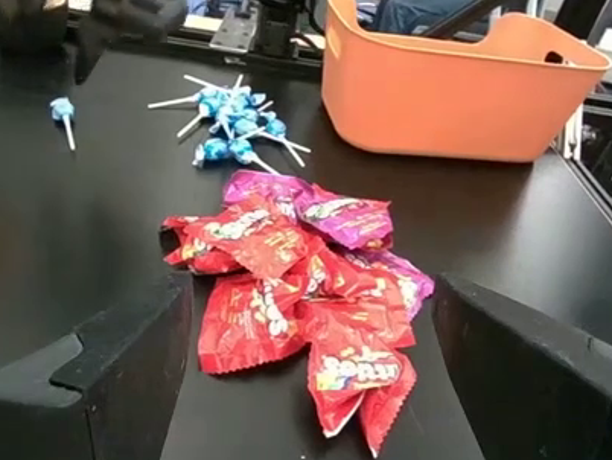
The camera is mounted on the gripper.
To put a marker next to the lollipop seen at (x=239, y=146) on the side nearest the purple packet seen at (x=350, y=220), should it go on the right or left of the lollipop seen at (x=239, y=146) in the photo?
right

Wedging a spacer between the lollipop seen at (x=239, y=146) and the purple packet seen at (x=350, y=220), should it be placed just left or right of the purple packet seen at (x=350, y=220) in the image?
left

